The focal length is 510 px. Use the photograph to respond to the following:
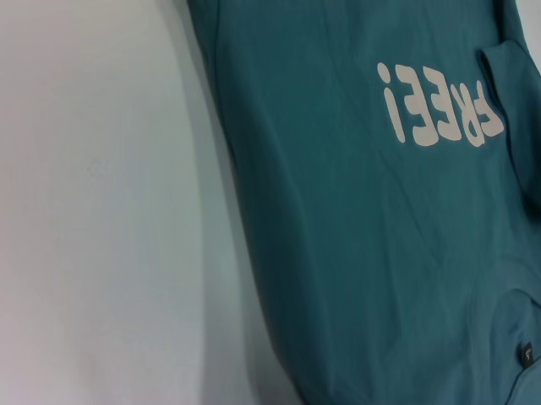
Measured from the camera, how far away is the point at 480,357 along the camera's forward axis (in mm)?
299

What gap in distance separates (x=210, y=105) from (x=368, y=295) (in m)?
0.11

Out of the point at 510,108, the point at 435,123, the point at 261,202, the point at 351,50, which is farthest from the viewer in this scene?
the point at 510,108

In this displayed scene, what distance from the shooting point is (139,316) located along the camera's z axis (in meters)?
0.16

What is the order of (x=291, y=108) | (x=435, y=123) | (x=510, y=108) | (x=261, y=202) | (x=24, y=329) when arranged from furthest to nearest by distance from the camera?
(x=510, y=108) → (x=435, y=123) → (x=291, y=108) → (x=261, y=202) → (x=24, y=329)

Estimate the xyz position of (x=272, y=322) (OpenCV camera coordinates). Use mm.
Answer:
(3, 46, 202)

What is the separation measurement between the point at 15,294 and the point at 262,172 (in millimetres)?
101

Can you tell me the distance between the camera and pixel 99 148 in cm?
16.8

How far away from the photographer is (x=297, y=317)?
198 mm

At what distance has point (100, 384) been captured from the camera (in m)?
0.15

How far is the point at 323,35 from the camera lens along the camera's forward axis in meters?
0.28

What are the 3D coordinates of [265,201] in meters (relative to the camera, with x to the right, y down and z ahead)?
(0.000, -0.002, 0.204)

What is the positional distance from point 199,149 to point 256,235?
0.04 m

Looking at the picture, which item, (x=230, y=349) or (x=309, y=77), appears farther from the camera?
(x=309, y=77)

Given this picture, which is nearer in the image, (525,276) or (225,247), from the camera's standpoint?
(225,247)

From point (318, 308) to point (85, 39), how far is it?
13.0cm

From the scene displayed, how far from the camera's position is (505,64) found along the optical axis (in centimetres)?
47.9

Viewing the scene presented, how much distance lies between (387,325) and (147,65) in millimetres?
155

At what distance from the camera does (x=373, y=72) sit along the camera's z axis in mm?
306

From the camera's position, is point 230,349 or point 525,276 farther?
point 525,276

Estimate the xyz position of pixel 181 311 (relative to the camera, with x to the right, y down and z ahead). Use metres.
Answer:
(-0.028, 0.036, 0.174)

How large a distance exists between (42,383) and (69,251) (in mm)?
37

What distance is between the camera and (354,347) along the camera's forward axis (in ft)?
0.72
